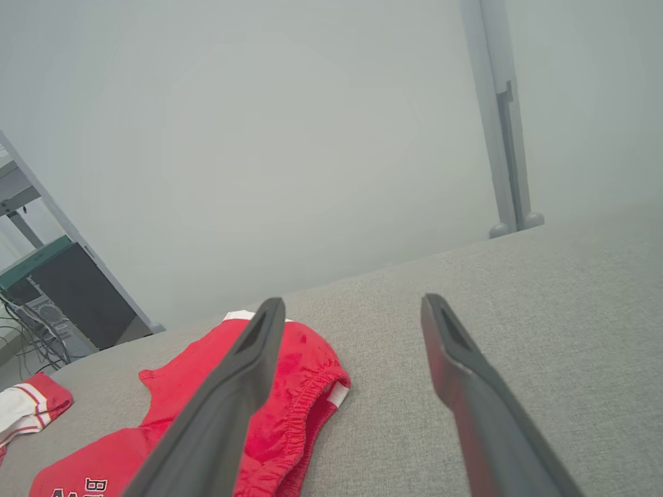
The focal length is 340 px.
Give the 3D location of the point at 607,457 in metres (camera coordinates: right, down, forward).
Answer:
(0.162, 0.123, 0.189)

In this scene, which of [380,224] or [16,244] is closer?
[380,224]

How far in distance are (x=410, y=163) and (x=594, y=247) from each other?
0.374 meters

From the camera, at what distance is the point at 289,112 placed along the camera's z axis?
64.9 cm

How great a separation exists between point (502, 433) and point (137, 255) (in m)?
0.936

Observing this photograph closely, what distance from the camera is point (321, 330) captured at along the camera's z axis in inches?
15.55

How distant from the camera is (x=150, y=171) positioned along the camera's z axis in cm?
73.8

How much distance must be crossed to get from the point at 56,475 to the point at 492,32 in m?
0.815

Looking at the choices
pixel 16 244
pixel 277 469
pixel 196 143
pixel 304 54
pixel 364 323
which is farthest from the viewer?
pixel 16 244

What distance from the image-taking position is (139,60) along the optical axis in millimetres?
632

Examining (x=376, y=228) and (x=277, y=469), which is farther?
(x=376, y=228)

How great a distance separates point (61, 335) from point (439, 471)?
4.770 feet

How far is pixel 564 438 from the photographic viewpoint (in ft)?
0.675

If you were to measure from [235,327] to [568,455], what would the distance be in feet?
1.230

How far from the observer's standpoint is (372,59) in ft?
1.939

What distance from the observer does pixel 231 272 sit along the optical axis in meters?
0.838

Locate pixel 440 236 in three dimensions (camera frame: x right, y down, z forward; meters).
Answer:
(0.233, -0.025, 0.723)

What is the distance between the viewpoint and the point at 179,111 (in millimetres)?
670

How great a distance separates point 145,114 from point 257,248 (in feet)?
1.140

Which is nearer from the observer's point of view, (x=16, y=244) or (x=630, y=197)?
(x=630, y=197)

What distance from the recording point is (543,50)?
1.797 ft

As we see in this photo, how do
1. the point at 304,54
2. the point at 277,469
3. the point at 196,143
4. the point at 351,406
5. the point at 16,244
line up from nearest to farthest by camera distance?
the point at 277,469 < the point at 351,406 < the point at 304,54 < the point at 196,143 < the point at 16,244

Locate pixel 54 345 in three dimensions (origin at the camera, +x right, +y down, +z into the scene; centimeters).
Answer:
(-99.1, 34.8, 124.5)
